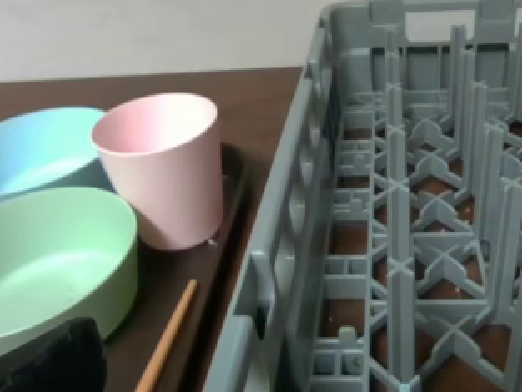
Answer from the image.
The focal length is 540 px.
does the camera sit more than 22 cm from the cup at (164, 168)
Yes.
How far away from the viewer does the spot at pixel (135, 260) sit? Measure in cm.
Approximately 32.0 cm.
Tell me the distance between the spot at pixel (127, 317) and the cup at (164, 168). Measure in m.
Approximately 0.088 m.
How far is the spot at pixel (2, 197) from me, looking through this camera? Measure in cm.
Approximately 36.9 cm.
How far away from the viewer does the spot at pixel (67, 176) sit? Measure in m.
Approximately 0.376 m.
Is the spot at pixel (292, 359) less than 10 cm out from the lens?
No.
